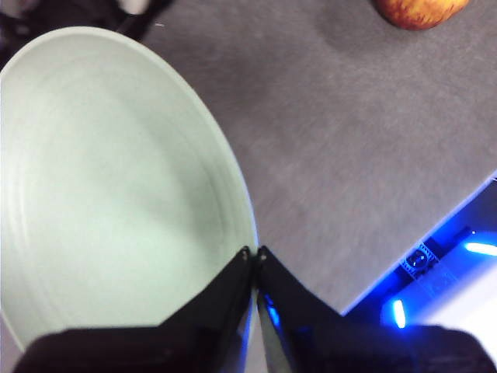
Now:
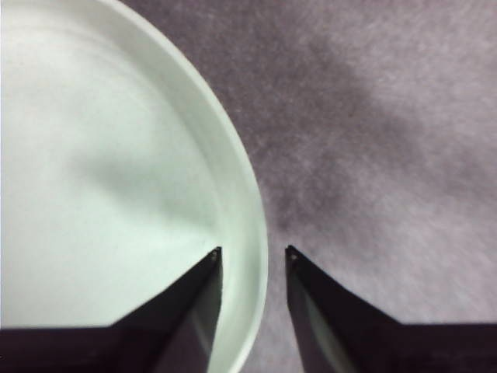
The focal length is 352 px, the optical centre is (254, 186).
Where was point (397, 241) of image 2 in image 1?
[381, 170]
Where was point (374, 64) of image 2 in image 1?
[365, 86]
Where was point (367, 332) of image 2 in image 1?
on the gripper
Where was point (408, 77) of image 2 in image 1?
[381, 91]
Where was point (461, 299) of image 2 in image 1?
[417, 201]
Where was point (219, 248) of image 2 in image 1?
on the gripper
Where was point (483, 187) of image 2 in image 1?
[421, 141]
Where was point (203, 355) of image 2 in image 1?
on the gripper
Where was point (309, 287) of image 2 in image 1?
on the gripper
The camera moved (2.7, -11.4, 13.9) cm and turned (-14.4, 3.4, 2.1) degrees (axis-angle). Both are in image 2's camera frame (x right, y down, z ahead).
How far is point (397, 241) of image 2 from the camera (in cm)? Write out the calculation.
Same point in image 1: (381, 170)
Lens distortion: small
With the camera's turn undone = (381, 170) rotated by (14.4, -3.4, -2.1) degrees = (361, 75)
Parallax in y = 75 − 241 = -166 px
Pixels from centre = 75 − 186 = -111 px
Depth = (focal length × move down − pixels from centre × move ahead) / parallax = (352 × (-11.4) − (-111) × 13.9) / (-166) = (-4012.8 − (-1542.9)) / (-166) = -2469.9 / (-166) = 14.9 cm
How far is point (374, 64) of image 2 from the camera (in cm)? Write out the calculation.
Same point in image 1: (365, 86)
Lens distortion: small
With the camera's turn undone = (365, 86) rotated by (14.4, -3.4, -2.1) degrees = (348, -21)
Parallax in y = -21 − 64 = -85 px
Pixels from centre = -21 − 186 = -207 px
Depth = (focal length × move down − pixels from centre × move ahead) / parallax = (352 × (-11.4) − (-207) × 13.9) / (-85) = (-4012.8 − (-2877.3)) / (-85) = -1135.5 / (-85) = 13.4 cm
